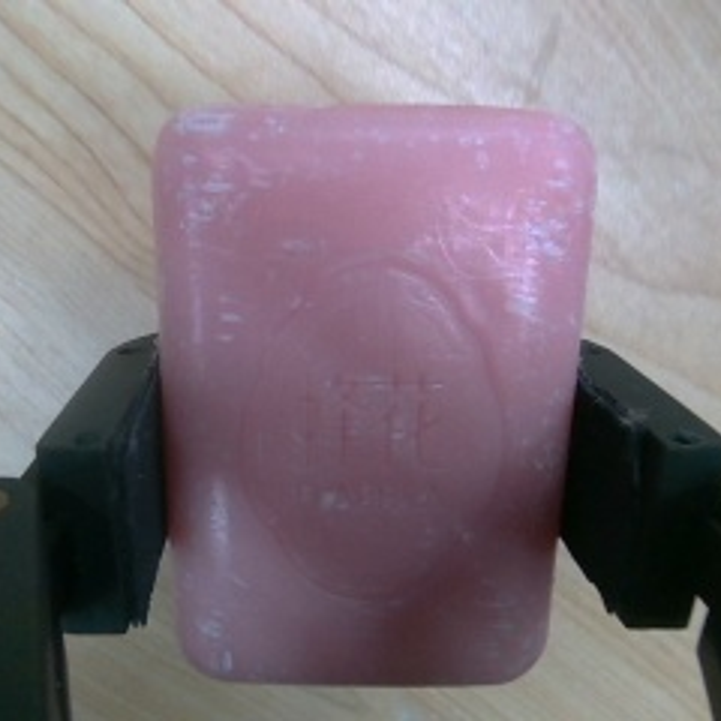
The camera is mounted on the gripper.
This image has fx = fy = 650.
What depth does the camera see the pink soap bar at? Around 3.0 inches
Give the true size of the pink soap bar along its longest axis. Around 2.8 inches
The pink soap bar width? Around 2.0 inches
